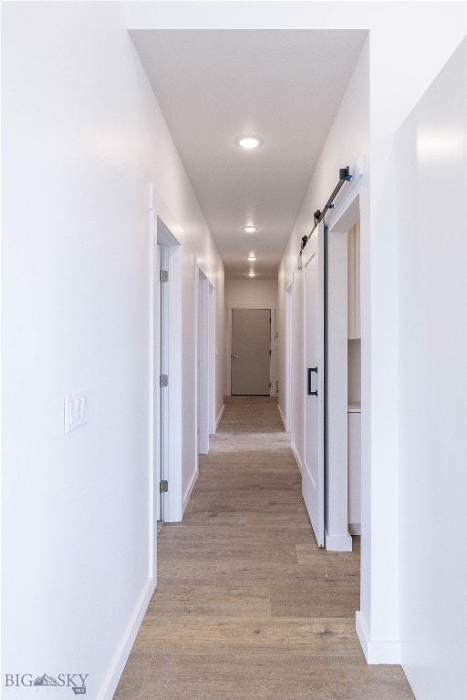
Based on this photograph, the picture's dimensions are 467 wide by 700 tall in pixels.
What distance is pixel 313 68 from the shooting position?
7.15 ft

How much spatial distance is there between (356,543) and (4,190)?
2789mm

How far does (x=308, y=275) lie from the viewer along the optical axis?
3.57m

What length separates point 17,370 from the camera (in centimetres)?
100

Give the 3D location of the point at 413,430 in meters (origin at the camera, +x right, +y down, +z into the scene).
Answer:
(0.64, 0.29, 1.69)

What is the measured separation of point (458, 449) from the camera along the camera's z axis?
1.35 metres

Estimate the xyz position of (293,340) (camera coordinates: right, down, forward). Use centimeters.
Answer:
(71, -11, 562)

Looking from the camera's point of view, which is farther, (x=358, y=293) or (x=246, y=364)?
(x=246, y=364)

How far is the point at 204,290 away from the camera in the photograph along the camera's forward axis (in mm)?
5277

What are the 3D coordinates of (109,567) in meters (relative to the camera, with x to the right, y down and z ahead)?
(-0.43, 0.76, 1.66)

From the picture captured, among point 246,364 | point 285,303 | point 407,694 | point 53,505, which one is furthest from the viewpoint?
point 246,364

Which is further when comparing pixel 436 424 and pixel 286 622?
pixel 286 622

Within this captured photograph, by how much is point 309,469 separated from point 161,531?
110 cm

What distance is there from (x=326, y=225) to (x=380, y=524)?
1753 millimetres

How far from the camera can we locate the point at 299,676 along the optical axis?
1.76 m

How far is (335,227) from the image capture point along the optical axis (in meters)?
2.72

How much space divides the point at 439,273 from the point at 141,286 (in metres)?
1.25

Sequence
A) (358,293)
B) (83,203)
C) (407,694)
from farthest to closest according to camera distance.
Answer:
(358,293), (407,694), (83,203)

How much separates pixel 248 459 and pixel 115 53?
396 cm

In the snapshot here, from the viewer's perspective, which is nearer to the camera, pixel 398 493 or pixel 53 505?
pixel 53 505

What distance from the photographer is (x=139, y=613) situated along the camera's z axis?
80.7 inches

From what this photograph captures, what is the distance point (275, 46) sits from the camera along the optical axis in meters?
2.02

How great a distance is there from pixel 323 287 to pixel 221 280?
4.77m
